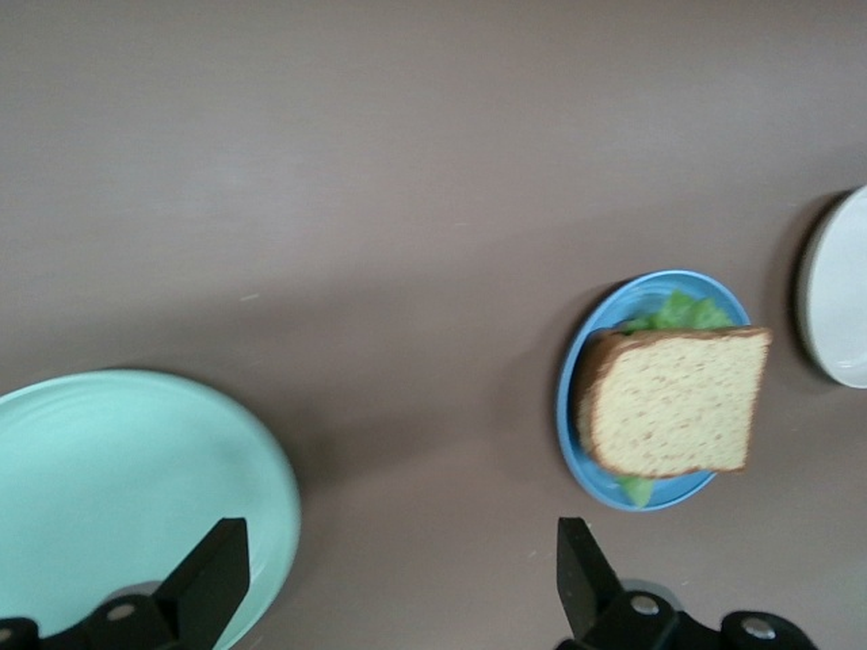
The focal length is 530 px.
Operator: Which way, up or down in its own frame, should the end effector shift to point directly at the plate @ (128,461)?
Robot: Down
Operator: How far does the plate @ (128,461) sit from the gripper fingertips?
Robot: About 23 centimetres
